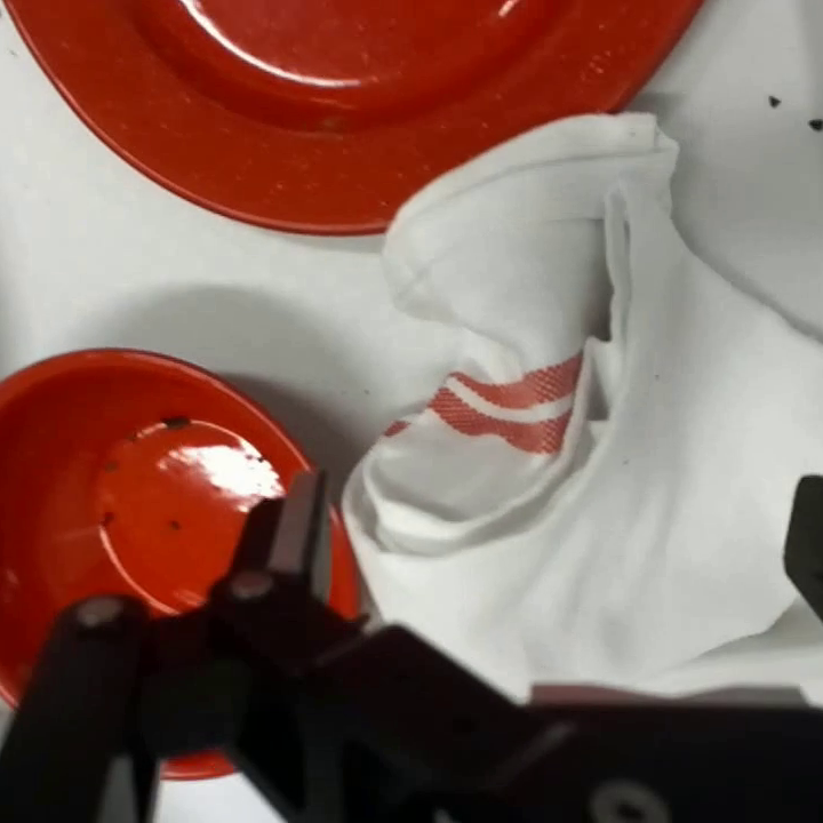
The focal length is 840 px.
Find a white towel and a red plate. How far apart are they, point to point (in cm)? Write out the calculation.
White towel: pixel (567, 501), depth ≈ 28.0 cm
Red plate: pixel (293, 106), depth ≈ 29.9 cm
Offset across the image ≈ 16.7 cm
Depth offset = 29.9 - 28.0 = 1.9 cm
Total distance = √(offset across the image² + depth offset²) = √(16.7² + 1.9²) = 16.8 cm
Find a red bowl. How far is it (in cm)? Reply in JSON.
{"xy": [116, 458], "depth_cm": 34.6}
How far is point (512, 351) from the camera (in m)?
0.28
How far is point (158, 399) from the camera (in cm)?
32.1
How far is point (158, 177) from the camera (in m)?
0.30
